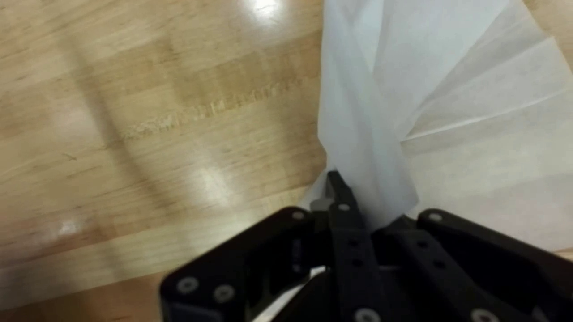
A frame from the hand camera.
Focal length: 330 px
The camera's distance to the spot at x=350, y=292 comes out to 8 centimetres.
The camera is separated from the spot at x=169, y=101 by 19 centimetres.
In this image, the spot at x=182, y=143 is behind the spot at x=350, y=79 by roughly 4 centimetres.
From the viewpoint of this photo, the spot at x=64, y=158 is 20 centimetres away.
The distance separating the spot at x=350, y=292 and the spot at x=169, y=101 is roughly 16 centimetres.
